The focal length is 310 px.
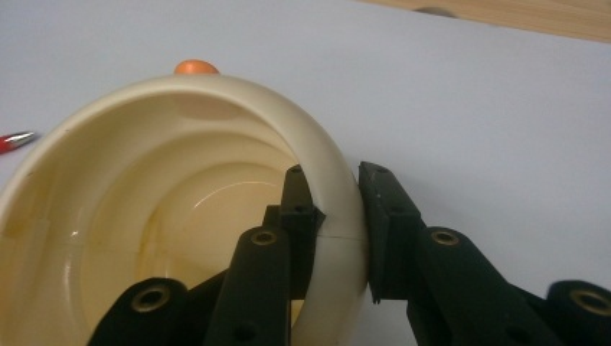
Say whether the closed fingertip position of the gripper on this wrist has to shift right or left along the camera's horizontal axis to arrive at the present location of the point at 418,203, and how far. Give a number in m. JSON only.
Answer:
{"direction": "right", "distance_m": 0.058}

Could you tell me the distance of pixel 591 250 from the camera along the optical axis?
0.528 feet

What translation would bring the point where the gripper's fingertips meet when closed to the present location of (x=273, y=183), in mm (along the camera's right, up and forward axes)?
(-25, 1, 49)

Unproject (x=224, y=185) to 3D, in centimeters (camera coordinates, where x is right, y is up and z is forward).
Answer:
(-4.0, -0.6, 15.5)

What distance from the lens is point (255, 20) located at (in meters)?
0.283

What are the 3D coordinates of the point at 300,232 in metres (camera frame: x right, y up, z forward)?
(-0.001, -0.013, 0.068)

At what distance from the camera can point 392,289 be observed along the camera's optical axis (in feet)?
0.233

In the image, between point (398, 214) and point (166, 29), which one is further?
point (166, 29)

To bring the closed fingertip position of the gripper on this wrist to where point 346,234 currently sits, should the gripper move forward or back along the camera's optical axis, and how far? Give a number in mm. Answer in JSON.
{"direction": "back", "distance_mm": 43}

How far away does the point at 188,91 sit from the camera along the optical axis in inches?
3.32

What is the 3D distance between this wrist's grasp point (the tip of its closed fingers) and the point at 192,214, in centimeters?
8.1

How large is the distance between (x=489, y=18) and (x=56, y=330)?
0.355 meters

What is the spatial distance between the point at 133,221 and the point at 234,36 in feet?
0.666

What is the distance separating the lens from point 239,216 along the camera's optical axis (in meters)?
0.160

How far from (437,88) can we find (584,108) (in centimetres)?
9.0

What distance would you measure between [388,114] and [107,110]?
0.173 metres

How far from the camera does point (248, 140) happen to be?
4.45 inches

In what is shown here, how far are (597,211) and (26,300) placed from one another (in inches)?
10.24

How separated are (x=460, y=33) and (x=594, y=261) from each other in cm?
17.8

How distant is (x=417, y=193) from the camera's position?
188 mm

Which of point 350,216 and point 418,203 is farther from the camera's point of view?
point 418,203

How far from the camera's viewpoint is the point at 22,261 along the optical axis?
101 millimetres

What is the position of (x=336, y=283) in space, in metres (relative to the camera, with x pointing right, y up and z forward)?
(0.007, -0.024, 0.067)

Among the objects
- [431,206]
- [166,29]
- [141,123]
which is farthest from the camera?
[166,29]

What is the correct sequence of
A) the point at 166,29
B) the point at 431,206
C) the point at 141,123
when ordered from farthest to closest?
the point at 166,29 > the point at 431,206 > the point at 141,123

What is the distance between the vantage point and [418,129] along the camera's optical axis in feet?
0.683

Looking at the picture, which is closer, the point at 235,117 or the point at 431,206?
the point at 235,117
